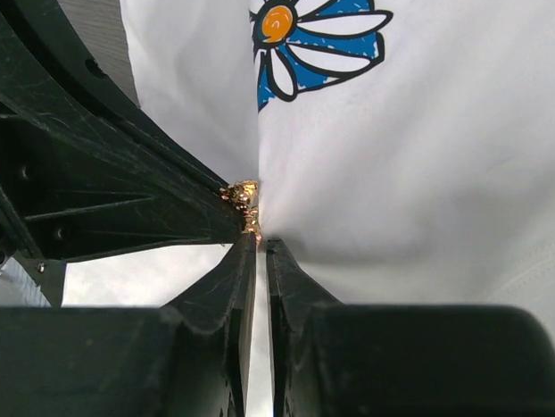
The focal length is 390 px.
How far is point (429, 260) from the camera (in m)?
0.14
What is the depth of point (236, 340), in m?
0.08
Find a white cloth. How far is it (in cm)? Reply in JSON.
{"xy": [450, 170], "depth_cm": 13.1}
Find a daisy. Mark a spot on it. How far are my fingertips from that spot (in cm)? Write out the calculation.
Where the fingertips would meet: at (259, 247), depth: about 14.9 cm
Daisy: at (316, 24), depth: about 15.2 cm
Ahead = object depth - fingertip depth = 15.2 - 14.9 = 0.3 cm
Right of the fingertips: about 2.2 cm
Down from the fingertips: about -8.8 cm
Total distance = sqrt(ahead^2 + right^2 + down^2) = sqrt(0.3^2 + 2.2^2 + (-8.8)^2) = 9.1 cm
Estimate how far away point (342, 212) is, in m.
0.15
